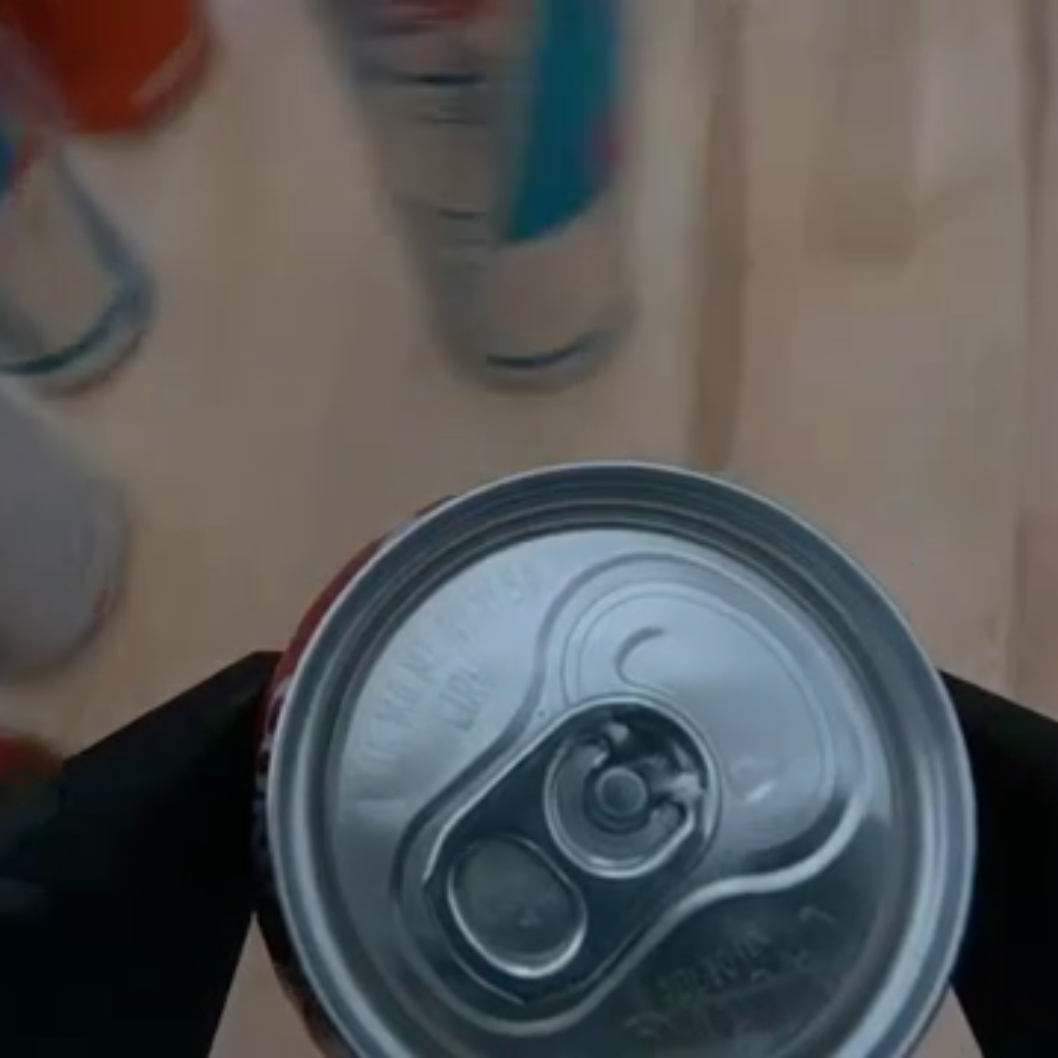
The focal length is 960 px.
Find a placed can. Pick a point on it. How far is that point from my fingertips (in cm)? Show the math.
Where the fingertips would meet: pixel (581, 706), depth: about 11.0 cm
Placed can: pixel (620, 844), depth: about 6.9 cm
Forward = object depth - fingertip depth = 6.9 - 11.0 = -4.1 cm
Right of the fingertips: about -0.1 cm
Down from the fingertips: about 0.3 cm
Distance = sqrt(forward^2 + right^2 + down^2) = sqrt((-4.1)^2 + (-0.1)^2 + 0.3^2) = 4.1 cm
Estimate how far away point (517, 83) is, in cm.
14.4
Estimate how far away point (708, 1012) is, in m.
0.07
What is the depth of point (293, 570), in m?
0.24
